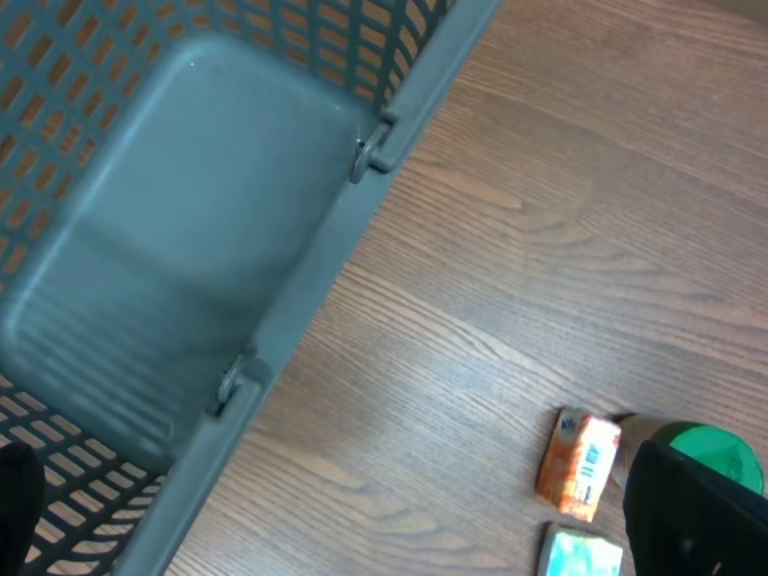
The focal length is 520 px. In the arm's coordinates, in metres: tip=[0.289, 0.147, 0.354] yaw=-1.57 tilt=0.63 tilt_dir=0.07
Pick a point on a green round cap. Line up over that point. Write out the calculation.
Green round cap: at (706, 442)
Spot straight below the gripper: (337, 400)
Offset right in the picture ≈ 0.251 m
Offset up in the picture ≈ -0.023 m
Picture right, in the arm's axes = (cos(yaw), sin(yaw)) = (cos(-1.57), sin(-1.57)) = (0.001, -1.000)
Picture up, in the arm's axes = (-sin(yaw), cos(yaw)) = (1.000, 0.001)
Move = offset right · picture right + offset up · picture up = 0.251 · (0.001, -1.000) + (-0.023) · (1.000, 0.001) = (-0.023, -0.251) m
New position = tip + move = (0.289, 0.147) + (-0.023, -0.251) = (0.266, -0.104) m
Distance to move = √((-0.023)² + (-0.251)²) = 0.252 m
Already lined up (within 0.02 m)? 0.252 ≥ 0.02, so no
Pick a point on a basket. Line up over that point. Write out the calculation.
Basket: at (101, 167)
Spot straight below the gripper: (337, 400)
Offset right in the picture ≈ -0.211 m
Offset up in the picture ≈ 0.202 m
Picture right, in the arm's axes = (cos(yaw), sin(yaw)) = (cos(-1.57), sin(-1.57)) = (0.001, -1.000)
Picture up, in the arm's axes = (-sin(yaw), cos(yaw)) = (1.000, 0.001)
Move = offset right · picture right + offset up · picture up = -0.211 · (0.001, -1.000) + 0.202 · (1.000, 0.001) = (0.202, 0.211) m
New position = tip + move = (0.289, 0.147) + (0.202, 0.211) = (0.491, 0.358) m
Distance to move = √(0.202² + 0.211²) = 0.292 m
Already lined up (within 0.02 m)? 0.292 ≥ 0.02, so no
